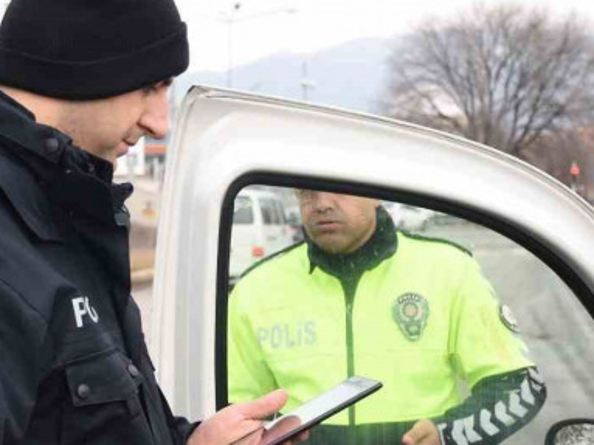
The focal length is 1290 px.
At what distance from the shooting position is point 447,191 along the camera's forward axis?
2.08 m

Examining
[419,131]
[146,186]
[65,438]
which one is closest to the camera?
[65,438]

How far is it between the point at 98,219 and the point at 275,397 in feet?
1.34

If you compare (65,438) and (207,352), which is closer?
(65,438)

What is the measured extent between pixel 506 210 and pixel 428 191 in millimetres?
128

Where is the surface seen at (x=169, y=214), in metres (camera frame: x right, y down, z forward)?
(-0.22, -0.01, 2.19)

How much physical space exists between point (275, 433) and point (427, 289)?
442 millimetres

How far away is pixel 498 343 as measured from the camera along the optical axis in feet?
7.27

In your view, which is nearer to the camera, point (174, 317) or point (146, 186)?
point (174, 317)

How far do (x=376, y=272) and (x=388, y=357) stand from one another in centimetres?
15

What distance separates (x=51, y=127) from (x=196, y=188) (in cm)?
48

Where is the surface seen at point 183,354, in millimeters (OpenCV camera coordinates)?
(-189, 220, 2154)

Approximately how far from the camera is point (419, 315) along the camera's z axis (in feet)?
7.28

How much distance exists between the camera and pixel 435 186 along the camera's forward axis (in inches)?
81.9

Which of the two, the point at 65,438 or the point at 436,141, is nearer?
the point at 65,438

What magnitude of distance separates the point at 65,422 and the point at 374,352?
71cm

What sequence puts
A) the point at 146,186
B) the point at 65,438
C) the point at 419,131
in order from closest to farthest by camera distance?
the point at 65,438 < the point at 419,131 < the point at 146,186

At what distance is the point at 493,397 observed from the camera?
2186 millimetres

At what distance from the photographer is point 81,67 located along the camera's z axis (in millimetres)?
1757

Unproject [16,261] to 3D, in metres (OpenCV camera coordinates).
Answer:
(-0.34, 0.05, 1.58)

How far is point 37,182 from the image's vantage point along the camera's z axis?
171 centimetres

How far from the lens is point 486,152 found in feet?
6.91

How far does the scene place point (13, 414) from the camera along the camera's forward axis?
1.52 metres
